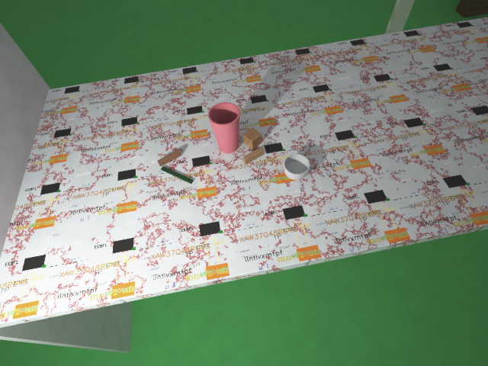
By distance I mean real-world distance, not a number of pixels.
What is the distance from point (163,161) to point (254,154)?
about 21.7 cm
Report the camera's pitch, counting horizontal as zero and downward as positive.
about 57°
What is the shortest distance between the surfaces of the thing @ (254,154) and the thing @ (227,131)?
about 3.5 cm
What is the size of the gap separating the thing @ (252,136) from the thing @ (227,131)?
about 1.0 cm
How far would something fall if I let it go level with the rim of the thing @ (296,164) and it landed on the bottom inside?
about 2.3 cm
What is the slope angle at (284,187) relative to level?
about 0°
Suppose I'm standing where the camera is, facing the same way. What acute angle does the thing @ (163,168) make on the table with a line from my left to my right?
about 29°
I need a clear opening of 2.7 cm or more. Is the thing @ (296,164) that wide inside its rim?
yes
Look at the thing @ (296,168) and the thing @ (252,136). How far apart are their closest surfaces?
about 8.7 cm
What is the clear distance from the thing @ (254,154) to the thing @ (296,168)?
about 5.9 cm
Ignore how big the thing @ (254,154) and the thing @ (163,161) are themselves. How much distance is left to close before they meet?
about 15.3 cm
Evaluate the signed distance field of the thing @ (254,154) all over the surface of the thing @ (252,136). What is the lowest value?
about 1.5 cm
